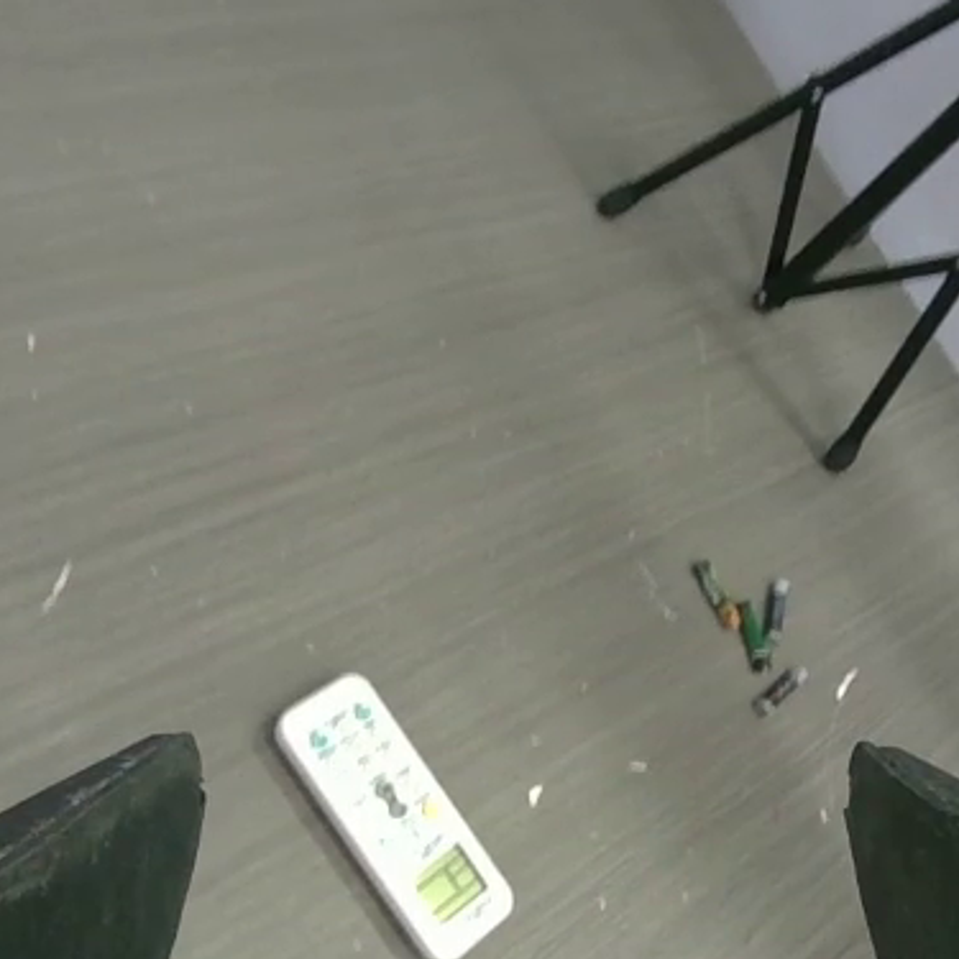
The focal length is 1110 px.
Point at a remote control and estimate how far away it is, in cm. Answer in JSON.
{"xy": [338, 735], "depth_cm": 49.2}
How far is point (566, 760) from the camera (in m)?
0.568
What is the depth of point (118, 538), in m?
0.502
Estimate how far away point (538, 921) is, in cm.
52.8
